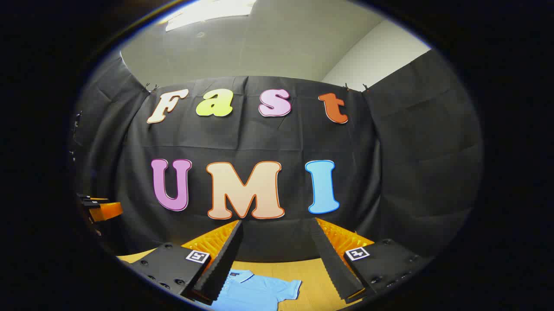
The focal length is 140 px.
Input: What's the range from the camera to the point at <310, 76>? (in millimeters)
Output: 2474
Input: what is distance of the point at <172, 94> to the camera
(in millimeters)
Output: 622
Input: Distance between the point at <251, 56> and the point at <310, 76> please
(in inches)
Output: 55.2
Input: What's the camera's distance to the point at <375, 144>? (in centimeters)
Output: 80.2
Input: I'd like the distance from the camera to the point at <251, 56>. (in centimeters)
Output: 172.3
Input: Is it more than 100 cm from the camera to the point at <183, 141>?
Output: No
